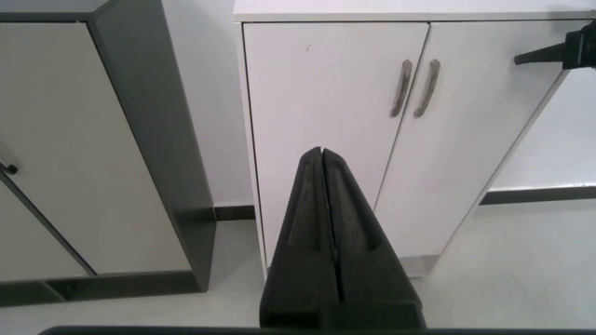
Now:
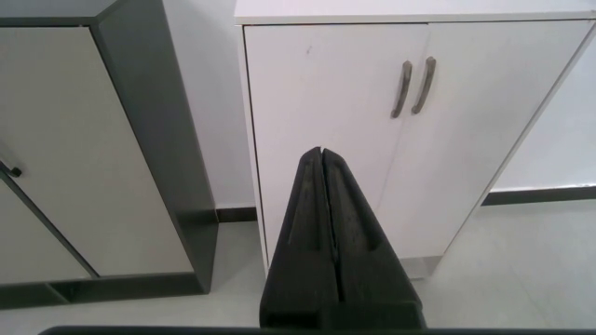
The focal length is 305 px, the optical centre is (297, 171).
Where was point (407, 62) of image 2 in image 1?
[407, 61]
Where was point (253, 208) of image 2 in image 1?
[251, 207]
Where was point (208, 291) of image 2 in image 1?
[205, 289]
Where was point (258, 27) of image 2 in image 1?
[257, 24]
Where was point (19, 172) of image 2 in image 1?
[15, 170]
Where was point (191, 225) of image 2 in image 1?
[189, 223]
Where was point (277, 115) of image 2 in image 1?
[276, 114]
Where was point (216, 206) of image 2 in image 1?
[214, 204]
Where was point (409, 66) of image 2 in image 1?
[409, 65]
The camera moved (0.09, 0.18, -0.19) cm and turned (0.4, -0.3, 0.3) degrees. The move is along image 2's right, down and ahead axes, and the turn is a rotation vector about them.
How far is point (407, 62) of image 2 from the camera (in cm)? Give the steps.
In image 1: (407, 61)
Lens distortion: small
Corrected for the turn = (407, 61) rotated by (-0.4, 0.3, -0.3) degrees = (408, 63)
Shift in x = 408 - 407 = 1 px, too small to triangulate
Estimated depth ≈ 41.2 cm
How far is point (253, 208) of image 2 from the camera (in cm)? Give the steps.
In image 1: (251, 207)
Lens distortion: small
Corrected for the turn = (251, 207) rotated by (-0.4, 0.3, -0.3) degrees = (253, 209)
Shift in y = 209 - 208 = 1 px, too small to triangulate
Estimated depth ≈ 97.6 cm
